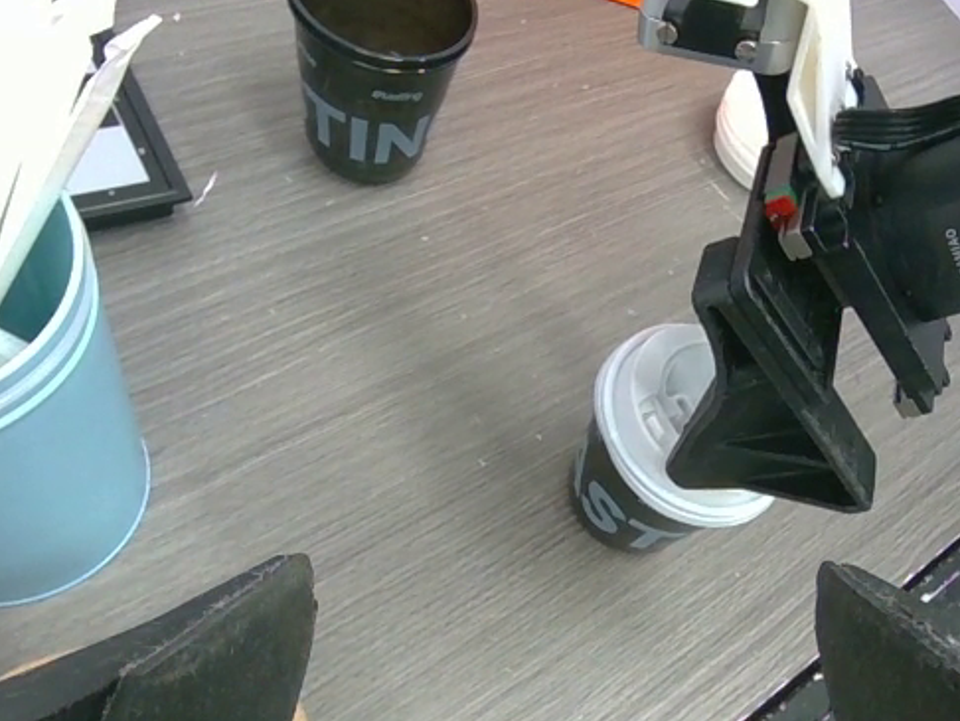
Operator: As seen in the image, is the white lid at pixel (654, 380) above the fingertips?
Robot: yes
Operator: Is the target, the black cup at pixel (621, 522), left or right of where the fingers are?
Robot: right
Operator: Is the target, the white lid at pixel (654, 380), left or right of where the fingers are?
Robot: right
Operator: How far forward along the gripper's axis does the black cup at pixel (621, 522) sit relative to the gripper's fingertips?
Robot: about 0.147 meters
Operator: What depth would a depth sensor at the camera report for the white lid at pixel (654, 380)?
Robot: about 0.347 meters
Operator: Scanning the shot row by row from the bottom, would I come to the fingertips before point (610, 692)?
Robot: no
